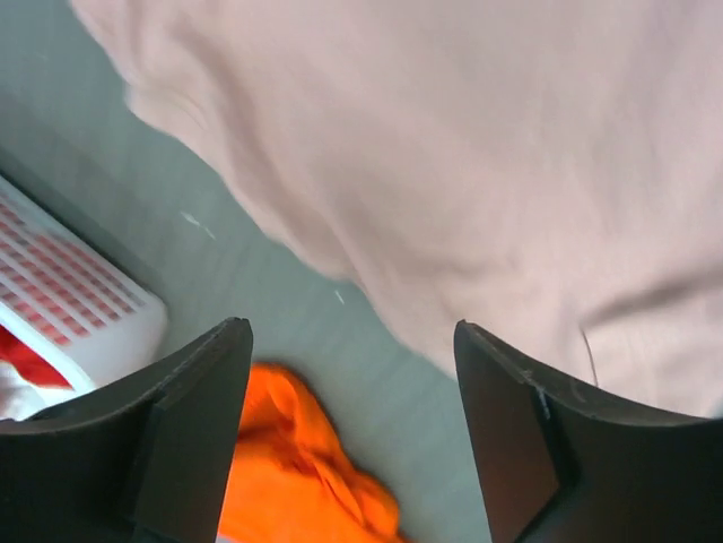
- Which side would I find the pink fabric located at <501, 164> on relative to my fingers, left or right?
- Right.
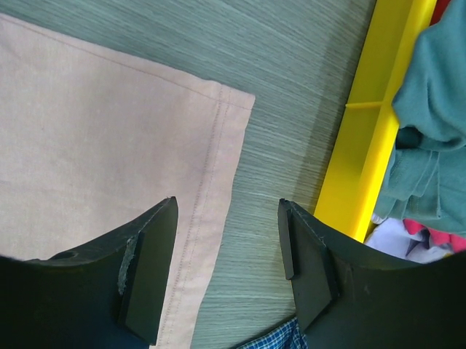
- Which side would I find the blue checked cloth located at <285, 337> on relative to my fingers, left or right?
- Right.
